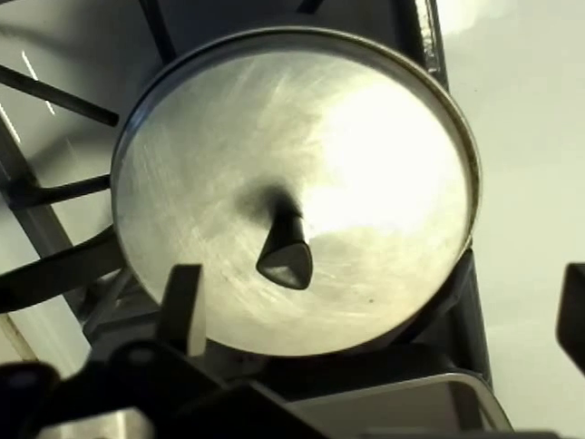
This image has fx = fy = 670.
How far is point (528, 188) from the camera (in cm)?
38.9
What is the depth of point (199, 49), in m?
0.263
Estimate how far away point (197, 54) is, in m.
0.264
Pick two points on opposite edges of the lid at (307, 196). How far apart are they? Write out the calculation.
Physical size ≈ 15.3 cm
Edge pixels: (153, 88), (437, 288)
Size in the image = √((437 − 153)² + (288 − 88)²) = 347 px
